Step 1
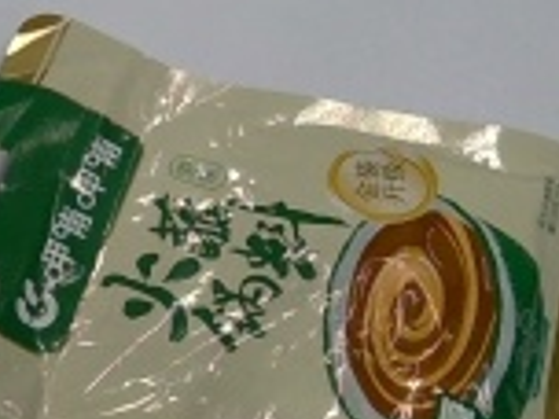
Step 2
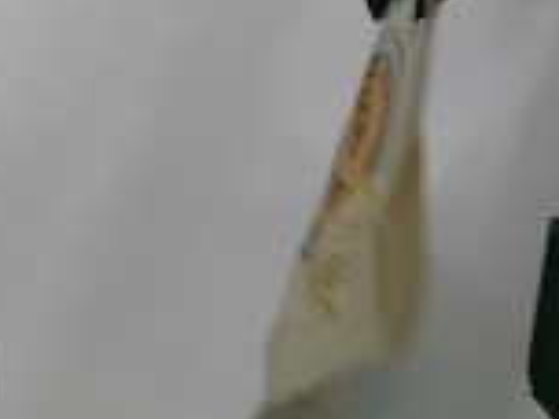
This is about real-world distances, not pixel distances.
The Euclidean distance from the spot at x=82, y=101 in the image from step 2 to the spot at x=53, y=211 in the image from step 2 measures 6.0 cm.
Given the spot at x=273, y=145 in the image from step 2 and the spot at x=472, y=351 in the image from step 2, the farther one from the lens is the spot at x=273, y=145 in the image from step 2.
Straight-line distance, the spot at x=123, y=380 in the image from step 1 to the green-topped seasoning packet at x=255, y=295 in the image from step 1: 4.1 cm.
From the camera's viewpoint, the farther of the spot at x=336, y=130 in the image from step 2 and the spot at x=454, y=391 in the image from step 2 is the spot at x=336, y=130 in the image from step 2.
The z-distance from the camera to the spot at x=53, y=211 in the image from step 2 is 31.4 cm.
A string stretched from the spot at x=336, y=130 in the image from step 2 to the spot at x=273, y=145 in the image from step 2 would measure 2.6 cm.
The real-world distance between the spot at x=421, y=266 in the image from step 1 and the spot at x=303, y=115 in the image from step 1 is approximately 6.2 cm.
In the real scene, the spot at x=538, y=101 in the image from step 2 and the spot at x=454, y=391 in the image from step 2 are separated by 13.2 cm, point to point.
